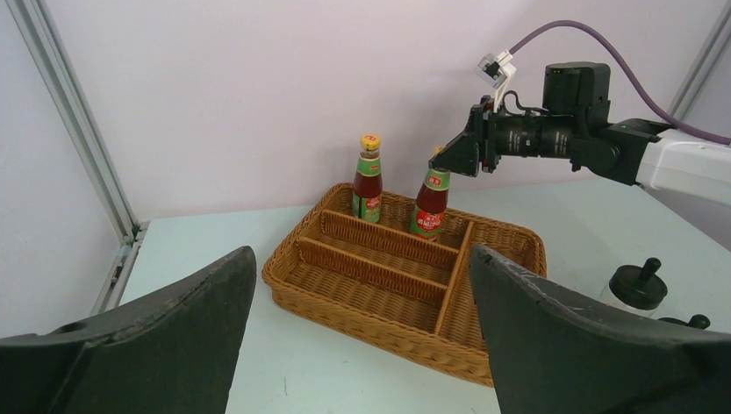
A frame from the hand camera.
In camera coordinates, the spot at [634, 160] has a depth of 409 millimeters.
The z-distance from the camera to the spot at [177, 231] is 714 millimeters.
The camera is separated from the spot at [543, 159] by 861 millimeters.
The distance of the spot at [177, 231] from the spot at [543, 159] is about 795 millimeters.
